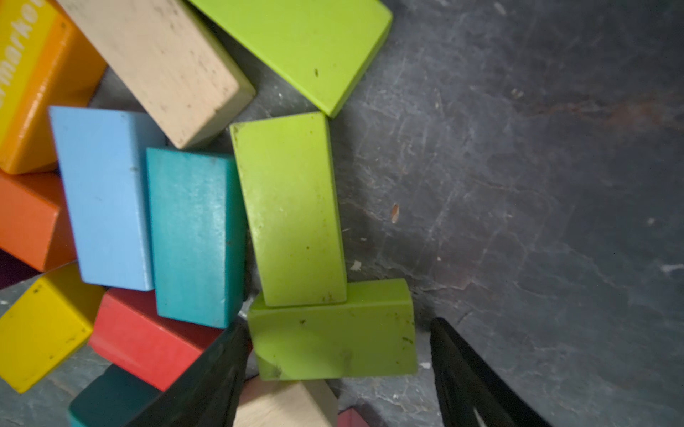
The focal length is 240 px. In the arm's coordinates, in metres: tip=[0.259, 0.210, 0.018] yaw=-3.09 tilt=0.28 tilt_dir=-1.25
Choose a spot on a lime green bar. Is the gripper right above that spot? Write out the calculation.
Lime green bar: at (333, 333)
Going straight down, the gripper lands at: (337, 343)
Gap right in the image ≈ -0.001 m
Gap up in the image ≈ 0.010 m
Image right, in the arm's axes = (cos(yaw), sin(yaw)) = (cos(-3.09), sin(-3.09)) = (-0.999, -0.052)
Image up, in the arm's axes = (-sin(yaw), cos(yaw)) = (0.052, -0.999)
Move = gap right × image right + gap up × image up = -0.001 × (-0.999, -0.052) + 0.010 × (0.052, -0.999) = (0.002, -0.010) m
Goal = tip + move = (0.259, 0.210) + (0.002, -0.010) = (0.261, 0.200) m
Length of the move = √(0.002² + (-0.010)²) = 0.010 m
Lined up (within 0.02 m)? 0.010 < 0.02, so yes
